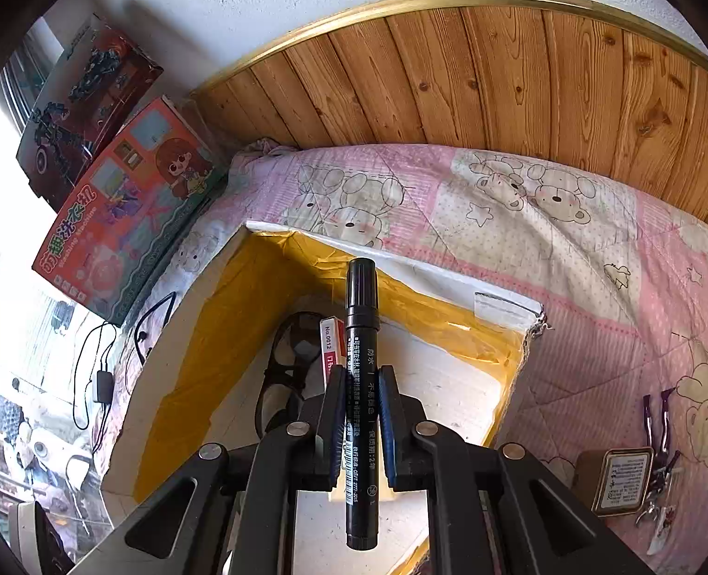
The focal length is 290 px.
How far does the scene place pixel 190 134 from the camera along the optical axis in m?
0.52

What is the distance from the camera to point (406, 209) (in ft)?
1.07

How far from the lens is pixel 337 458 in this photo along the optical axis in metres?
0.07

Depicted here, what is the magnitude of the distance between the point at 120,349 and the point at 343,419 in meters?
0.60

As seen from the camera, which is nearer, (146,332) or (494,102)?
(494,102)

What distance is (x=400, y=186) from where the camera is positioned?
343 millimetres

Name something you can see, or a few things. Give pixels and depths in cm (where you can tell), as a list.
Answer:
- small brass-coloured tin [623, 482]
- charger cable [100, 380]
- black marker [361, 384]: 11.0 cm
- pink bear-print quilt [523, 208]: 26.6 cm

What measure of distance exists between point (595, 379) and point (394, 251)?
0.23m

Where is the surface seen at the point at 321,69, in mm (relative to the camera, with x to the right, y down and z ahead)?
(-50, -327, 335)

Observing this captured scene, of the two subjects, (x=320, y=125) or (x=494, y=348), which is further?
(x=320, y=125)

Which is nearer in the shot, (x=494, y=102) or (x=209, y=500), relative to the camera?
(x=209, y=500)

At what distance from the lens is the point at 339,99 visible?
1.237 feet

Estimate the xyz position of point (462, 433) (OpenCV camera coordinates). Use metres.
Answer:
(0.081, 0.109, 0.183)

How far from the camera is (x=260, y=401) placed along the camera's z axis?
23.5cm

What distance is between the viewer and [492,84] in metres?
0.24

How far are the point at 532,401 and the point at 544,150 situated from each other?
30.5cm

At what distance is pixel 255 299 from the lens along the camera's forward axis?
25.4 cm

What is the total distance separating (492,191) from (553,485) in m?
0.32
